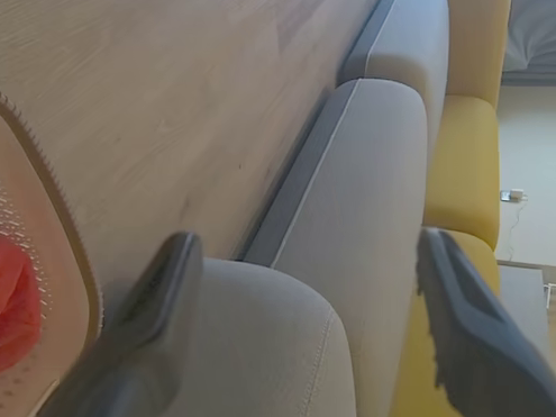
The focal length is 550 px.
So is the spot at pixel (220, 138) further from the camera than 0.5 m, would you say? Yes
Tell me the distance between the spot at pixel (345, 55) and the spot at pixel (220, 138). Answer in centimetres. 113.2 cm
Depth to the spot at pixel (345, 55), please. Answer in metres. 2.041 m
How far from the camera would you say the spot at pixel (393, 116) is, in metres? 1.553 m
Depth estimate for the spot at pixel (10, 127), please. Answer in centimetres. 40.5 cm
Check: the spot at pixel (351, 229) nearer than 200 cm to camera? Yes
